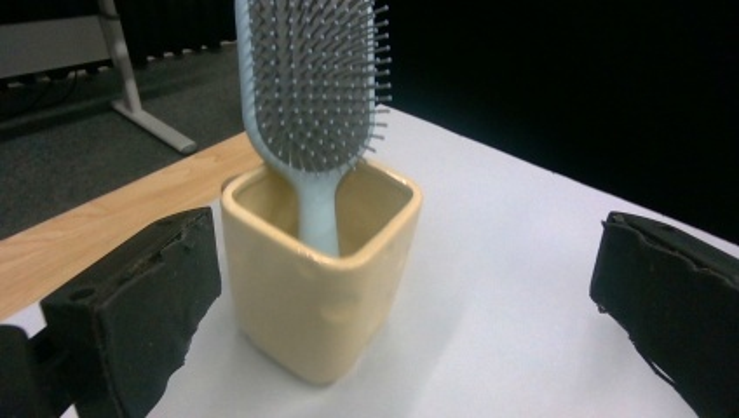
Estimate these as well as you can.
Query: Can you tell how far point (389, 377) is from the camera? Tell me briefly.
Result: Estimated at 0.238m.
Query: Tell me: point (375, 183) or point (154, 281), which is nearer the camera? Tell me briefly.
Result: Point (154, 281) is the nearer one.
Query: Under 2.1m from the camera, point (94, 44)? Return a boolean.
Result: True
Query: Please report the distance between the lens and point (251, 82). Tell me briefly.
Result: 0.181m from the camera.
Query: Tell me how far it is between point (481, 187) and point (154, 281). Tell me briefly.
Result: About 0.393m apart.
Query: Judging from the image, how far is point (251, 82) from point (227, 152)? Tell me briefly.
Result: They're about 0.276m apart.
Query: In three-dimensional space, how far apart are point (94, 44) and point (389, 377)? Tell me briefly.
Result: Somewhere around 1.691m.
